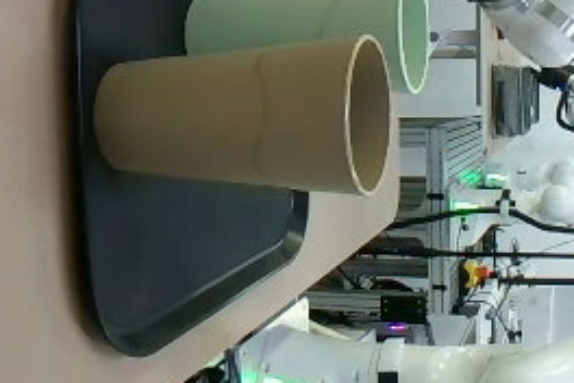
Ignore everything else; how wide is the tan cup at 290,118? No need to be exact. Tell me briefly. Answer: Just about 0.07 meters.
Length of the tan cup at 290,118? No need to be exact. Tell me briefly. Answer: It's about 0.17 meters long.
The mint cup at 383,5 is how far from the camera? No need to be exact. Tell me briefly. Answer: Estimated at 0.48 meters.
